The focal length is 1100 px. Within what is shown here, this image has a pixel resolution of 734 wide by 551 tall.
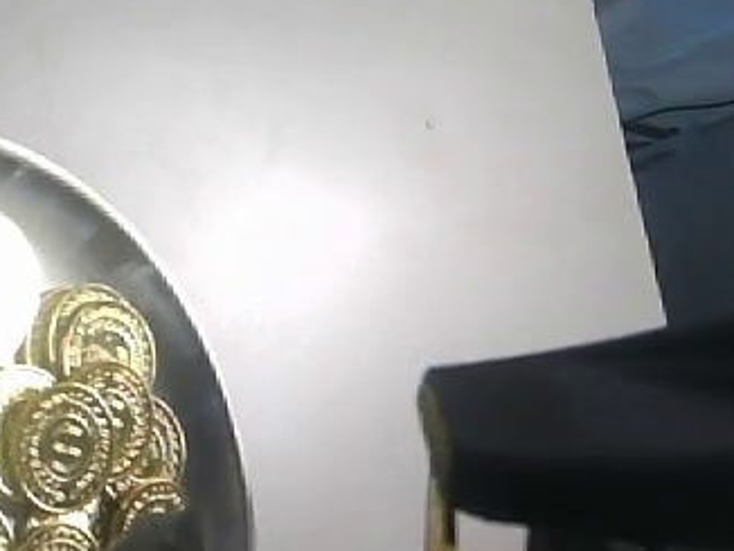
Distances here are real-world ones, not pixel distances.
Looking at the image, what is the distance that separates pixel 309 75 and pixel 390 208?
0.076 metres

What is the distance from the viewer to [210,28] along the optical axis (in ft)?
1.327

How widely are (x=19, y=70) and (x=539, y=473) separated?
25.8 cm

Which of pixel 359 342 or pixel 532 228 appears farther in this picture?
pixel 532 228

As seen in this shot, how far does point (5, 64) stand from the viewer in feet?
1.022

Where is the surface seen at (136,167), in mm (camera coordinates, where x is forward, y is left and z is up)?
(352, 73, 34)

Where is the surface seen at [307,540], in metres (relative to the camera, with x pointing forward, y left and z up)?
(0.394, 0.021, -0.095)

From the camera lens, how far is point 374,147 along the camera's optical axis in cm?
50.3

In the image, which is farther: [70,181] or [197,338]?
[197,338]

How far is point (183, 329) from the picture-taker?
0.336 m

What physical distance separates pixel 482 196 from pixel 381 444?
0.201 metres

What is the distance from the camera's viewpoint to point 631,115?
2.085m

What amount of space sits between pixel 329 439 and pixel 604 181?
1.552 feet

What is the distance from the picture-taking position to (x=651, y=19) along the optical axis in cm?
208.6

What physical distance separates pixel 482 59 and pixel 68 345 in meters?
0.409

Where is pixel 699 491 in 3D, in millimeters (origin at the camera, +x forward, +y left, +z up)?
(93, -28, -18)

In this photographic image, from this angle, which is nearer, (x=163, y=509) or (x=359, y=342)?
(x=163, y=509)

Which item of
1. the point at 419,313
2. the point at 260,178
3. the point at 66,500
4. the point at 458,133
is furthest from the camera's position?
the point at 458,133

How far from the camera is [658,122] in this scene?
2.062 m

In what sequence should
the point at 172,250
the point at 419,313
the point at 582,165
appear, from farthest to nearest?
1. the point at 582,165
2. the point at 419,313
3. the point at 172,250

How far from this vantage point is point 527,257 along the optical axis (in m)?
0.651

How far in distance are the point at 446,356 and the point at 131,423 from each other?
23.7 centimetres

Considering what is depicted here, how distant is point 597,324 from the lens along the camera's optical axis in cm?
75.0
